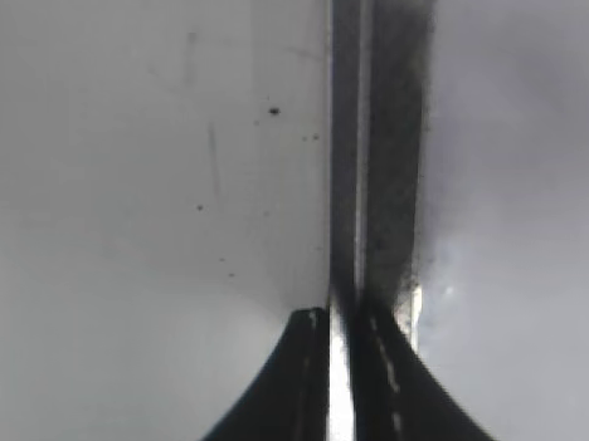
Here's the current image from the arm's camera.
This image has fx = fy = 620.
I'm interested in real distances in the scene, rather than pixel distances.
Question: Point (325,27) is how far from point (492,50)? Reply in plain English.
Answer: Estimated: 1.1 inches.

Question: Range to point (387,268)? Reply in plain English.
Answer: About 4.8 inches.

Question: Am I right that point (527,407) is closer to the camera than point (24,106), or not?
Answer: No

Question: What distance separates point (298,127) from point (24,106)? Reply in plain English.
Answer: About 1.9 inches, straight-line.

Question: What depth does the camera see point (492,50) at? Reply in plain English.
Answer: Estimated at 4.1 inches.

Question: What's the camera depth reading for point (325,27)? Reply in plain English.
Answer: Estimated at 4.1 inches.

